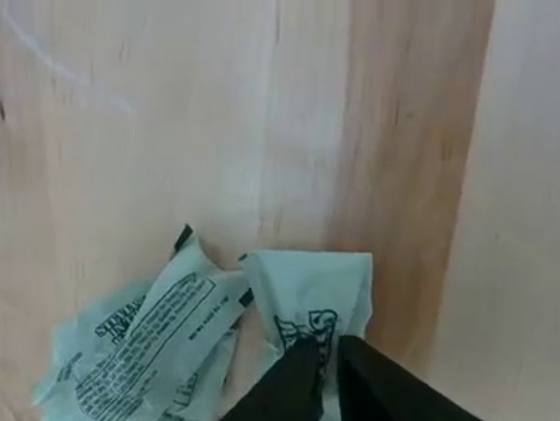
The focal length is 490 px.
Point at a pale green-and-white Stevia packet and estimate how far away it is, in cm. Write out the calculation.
Pixel: (142, 351)
Opposite edges: (77, 316), (227, 369)
Size in pixels = √((227 − 77)² + (369 − 316)²) = 159 px
Actual size ≈ 3.6 cm
Depth = focal length × actual size ÷ size in pixels = 490 × 3.6 ÷ 159 = 11.1 cm
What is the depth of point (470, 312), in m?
0.106
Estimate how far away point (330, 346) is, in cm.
10.6
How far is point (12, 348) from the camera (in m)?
0.137
